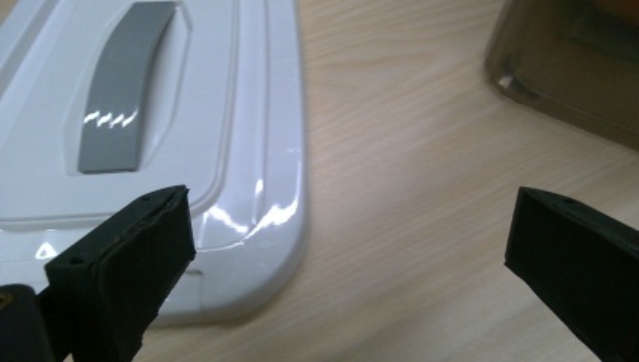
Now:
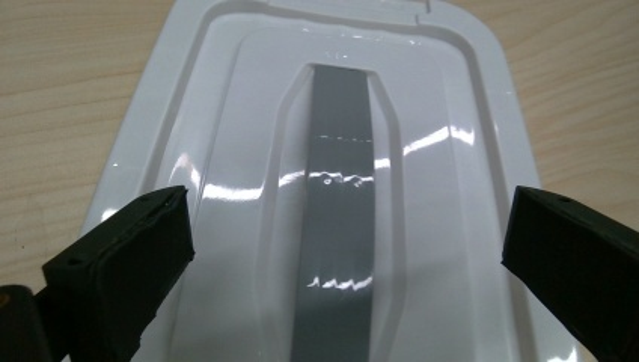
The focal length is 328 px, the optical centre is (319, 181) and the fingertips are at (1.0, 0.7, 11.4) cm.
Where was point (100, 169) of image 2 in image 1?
out of view
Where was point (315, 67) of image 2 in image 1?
[136, 4]
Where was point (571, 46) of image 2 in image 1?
out of view
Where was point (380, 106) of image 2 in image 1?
[184, 23]
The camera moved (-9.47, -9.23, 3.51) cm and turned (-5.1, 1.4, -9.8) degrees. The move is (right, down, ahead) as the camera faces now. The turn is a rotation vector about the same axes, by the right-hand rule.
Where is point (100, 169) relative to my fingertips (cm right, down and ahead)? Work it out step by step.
Match in image 1: out of view, so can't triangulate
Depth: about 13.0 cm
Right of the camera = (x - centre x) * depth / focal length = (100 - 319) * 13.0 / 328 = -8.7 cm
Down from the camera = (y - centre y) * depth / focal length = (169 - 181) * 13.0 / 328 = -0.5 cm
Offset = (right, down, depth) - fingertips = (-8.7, -0.5, 13.0) - (1.0, 0.7, 11.4) = (-9.7, -1.2, 1.6) cm
If I closed now, would that point be between the fingertips? no
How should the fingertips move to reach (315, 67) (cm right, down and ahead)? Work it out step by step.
Match in image 1: (136, 4)
Lens distortion: small
Corrected for the turn = (136, 4) rotated by (5.1, -1.4, 9.8) degrees = (152, -71)
Shift in x = 152 - 315 = -163 px
Pixels from centre = 152 - 319 = -167 px
Depth = (focal length * move right - pixels from centre * move ahead) / shift = (328 * (-9.47) - (-167) * 3.51) / (-163) = (-3106.16 - (-586.17)) / (-163) = -2519.99 / (-163) = 15.5 cm
Right of the camera = (x - centre x) * depth / focal length = (315 - 319) * 15.5 / 328 = -0.2 cm
Down from the camera = (y - centre y) * depth / focal length = (67 - 181) * 15.5 / 328 = -5.4 cm
Offset = (right, down, depth) - fingertips = (-0.2, -5.4, 15.5) - (1.0, 0.7, 11.4) = (-1.2, -6.1, 4.1) cm
If I closed now, would that point be between the fingertips? no
